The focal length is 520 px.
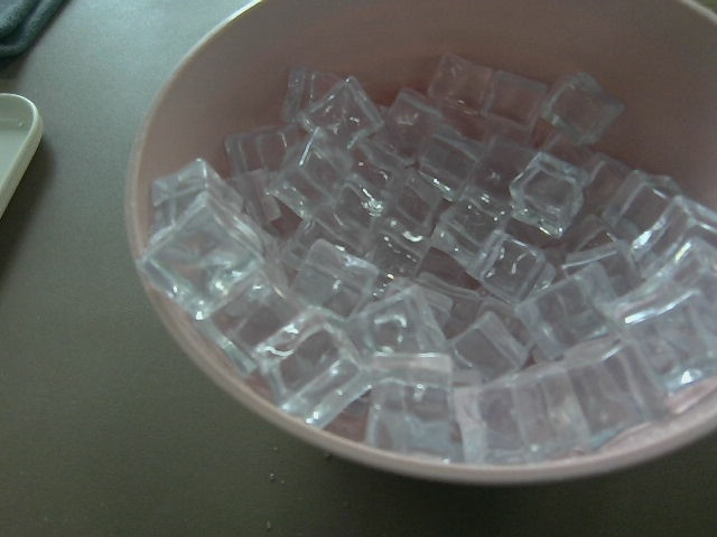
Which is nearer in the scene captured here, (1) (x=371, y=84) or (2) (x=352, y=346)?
(2) (x=352, y=346)

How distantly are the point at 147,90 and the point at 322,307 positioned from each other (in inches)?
9.06

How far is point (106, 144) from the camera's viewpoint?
30.1cm

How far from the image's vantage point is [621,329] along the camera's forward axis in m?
0.14

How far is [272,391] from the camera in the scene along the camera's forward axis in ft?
0.42

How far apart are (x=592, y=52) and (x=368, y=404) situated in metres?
0.17

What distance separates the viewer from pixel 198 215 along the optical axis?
0.448 feet

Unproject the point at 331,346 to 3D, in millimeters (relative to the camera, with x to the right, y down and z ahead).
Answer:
(-7, 19, 135)

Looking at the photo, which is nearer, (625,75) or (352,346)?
(352,346)

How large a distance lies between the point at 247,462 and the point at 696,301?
0.538ft

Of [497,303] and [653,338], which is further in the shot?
[497,303]

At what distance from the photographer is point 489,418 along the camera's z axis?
0.13 meters

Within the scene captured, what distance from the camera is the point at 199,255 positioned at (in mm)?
137

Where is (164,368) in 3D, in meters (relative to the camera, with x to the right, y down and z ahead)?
(-0.085, 0.042, 0.228)

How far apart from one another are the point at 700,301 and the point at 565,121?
101 millimetres

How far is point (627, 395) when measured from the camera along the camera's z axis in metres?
0.13

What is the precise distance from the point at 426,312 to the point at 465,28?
0.13m

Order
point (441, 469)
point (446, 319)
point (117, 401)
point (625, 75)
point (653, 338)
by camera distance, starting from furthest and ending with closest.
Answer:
1. point (117, 401)
2. point (625, 75)
3. point (446, 319)
4. point (653, 338)
5. point (441, 469)

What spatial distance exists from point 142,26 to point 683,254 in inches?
14.20

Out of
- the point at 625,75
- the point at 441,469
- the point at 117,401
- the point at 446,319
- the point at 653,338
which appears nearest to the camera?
the point at 441,469

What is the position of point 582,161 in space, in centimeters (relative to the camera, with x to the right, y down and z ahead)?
(8.9, -4.4, 20.7)

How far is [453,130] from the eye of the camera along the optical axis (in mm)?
217

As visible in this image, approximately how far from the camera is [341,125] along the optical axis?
207 mm
